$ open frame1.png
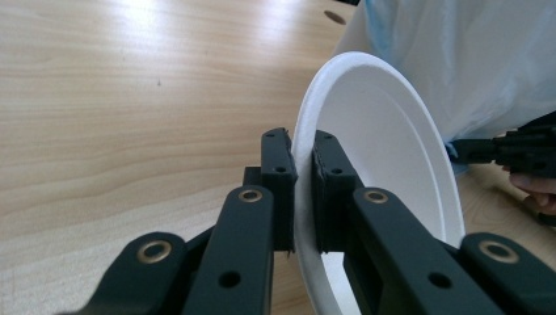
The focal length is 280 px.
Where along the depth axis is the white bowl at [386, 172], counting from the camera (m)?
Approximately 0.206 metres
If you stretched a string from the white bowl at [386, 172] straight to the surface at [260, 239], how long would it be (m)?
Approximately 0.168 metres
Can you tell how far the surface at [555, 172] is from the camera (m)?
Approximately 0.280 metres
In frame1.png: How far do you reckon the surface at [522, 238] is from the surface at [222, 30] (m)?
Approximately 0.412 metres
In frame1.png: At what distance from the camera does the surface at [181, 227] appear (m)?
Approximately 0.169 metres
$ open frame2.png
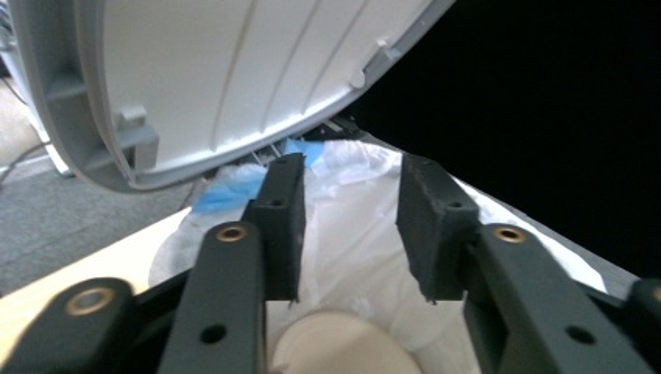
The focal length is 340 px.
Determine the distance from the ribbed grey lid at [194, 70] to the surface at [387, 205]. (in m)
Approximately 0.174 metres
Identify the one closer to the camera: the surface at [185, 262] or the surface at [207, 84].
The surface at [207, 84]
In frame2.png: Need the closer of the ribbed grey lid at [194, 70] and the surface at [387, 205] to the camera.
The ribbed grey lid at [194, 70]
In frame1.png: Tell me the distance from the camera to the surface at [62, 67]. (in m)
Approximately 0.209 metres
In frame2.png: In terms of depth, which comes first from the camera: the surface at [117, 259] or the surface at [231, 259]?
The surface at [231, 259]
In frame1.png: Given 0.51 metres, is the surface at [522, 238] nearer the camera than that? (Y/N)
Y
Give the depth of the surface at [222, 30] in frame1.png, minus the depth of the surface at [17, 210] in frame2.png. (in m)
-0.867 metres
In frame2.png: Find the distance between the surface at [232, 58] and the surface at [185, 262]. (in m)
Approximately 0.095 metres
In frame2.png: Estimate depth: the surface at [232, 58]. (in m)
Approximately 0.126 metres
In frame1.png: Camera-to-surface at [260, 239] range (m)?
Approximately 0.060 metres
